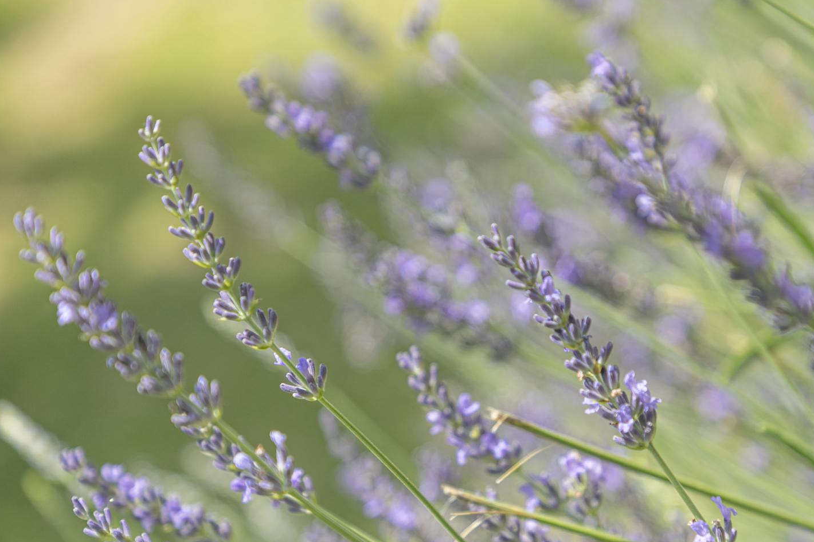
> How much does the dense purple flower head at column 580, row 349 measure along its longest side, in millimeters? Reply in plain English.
The real-world length of the dense purple flower head at column 580, row 349 comes to approximately 52 millimeters.
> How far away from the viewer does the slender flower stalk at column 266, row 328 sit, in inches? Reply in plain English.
The slender flower stalk at column 266, row 328 has a depth from the camera of 11.0 inches.
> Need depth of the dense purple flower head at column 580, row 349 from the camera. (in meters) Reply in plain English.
Along the camera's viewing axis, the dense purple flower head at column 580, row 349 is 0.276 meters out.
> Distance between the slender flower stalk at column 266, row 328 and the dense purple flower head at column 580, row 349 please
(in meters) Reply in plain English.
In the real scene, the slender flower stalk at column 266, row 328 and the dense purple flower head at column 580, row 349 are separated by 0.063 meters, point to point.
